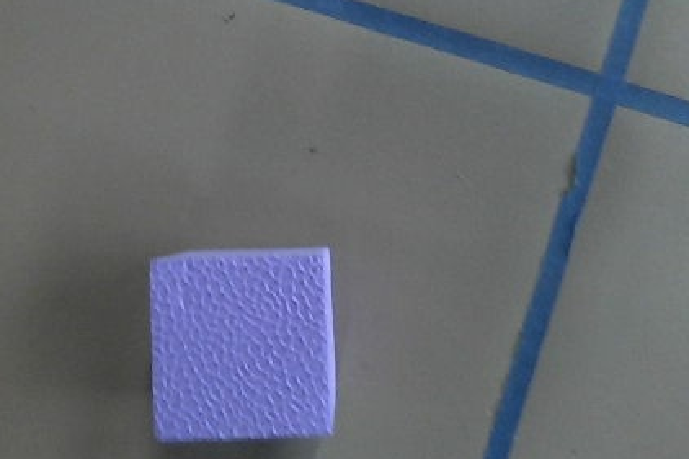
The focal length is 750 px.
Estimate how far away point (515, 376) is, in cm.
31.2
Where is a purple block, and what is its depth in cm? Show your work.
Pixel: (240, 317)
Opposite edges: (239, 250), (246, 438)
Span in pixels = sqrt((246 - 239)**2 + (438 - 250)**2) = 188 px
Real span ~ 6.3 cm
Distance from the camera = focal length * real span / span in pixels = 750 * 6.3 / 188 = 25.1 cm
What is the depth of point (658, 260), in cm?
31.1
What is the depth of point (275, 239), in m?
0.315
